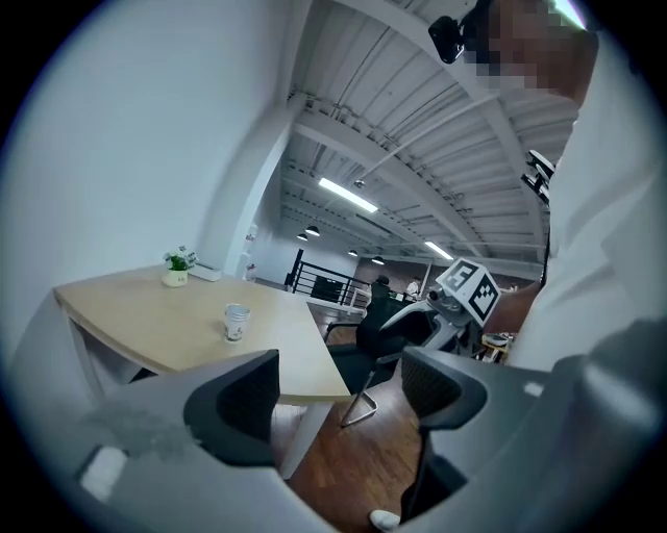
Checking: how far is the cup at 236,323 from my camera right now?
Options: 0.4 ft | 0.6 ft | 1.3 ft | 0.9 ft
1.3 ft
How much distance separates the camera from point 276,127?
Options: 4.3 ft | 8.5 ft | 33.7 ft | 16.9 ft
4.3 ft
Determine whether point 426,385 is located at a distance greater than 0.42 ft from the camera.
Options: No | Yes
No
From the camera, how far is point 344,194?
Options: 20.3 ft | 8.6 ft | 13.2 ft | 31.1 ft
8.6 ft
